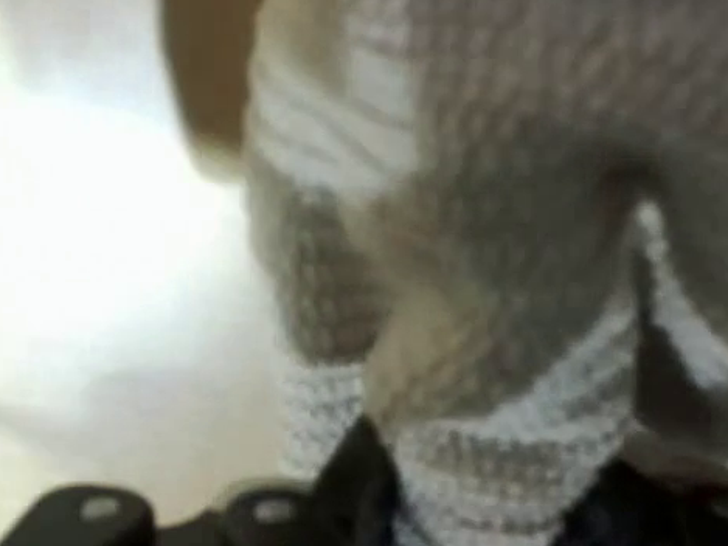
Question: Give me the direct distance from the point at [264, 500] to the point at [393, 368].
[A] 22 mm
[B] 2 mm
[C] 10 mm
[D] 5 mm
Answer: A

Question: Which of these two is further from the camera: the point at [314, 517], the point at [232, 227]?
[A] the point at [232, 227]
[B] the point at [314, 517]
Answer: A

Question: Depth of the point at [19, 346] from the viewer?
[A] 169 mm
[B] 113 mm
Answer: A

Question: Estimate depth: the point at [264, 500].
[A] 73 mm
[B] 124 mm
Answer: B

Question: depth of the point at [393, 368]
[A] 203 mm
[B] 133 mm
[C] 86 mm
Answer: B

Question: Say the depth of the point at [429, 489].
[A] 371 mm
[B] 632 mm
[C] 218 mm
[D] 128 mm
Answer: D

